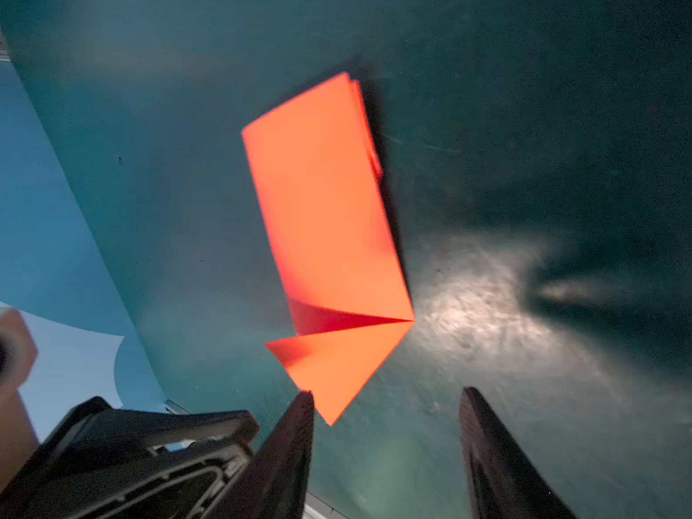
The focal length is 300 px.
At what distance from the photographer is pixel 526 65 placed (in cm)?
7.8

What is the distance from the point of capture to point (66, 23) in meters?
0.33

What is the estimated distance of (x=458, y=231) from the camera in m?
0.11

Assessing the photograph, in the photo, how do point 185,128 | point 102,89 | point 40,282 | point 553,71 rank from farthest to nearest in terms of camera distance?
point 40,282 → point 102,89 → point 185,128 → point 553,71

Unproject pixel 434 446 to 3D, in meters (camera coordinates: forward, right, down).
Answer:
(0.162, 0.049, 0.094)

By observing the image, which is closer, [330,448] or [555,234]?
[555,234]

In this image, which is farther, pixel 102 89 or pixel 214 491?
pixel 102 89

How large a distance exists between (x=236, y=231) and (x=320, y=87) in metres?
0.14

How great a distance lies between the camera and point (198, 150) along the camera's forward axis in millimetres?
227

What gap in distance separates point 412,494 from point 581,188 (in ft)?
0.64

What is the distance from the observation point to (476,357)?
0.12 m

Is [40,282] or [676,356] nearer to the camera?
[676,356]

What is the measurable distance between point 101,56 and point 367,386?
0.36 m

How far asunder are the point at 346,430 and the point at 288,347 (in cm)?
7.9

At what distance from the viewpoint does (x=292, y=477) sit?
0.08m

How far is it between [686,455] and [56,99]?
70.3cm

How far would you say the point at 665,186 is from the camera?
0.07 m

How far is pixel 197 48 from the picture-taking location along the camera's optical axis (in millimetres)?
186

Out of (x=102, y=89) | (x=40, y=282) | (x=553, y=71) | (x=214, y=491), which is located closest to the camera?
(x=553, y=71)

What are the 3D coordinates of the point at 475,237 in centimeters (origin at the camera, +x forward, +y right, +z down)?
(10.6, 4.9, -0.8)

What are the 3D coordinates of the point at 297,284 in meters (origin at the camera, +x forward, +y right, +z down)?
(0.183, -0.027, 0.013)

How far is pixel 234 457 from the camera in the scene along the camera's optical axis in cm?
15.1

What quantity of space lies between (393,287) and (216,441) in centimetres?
10.5
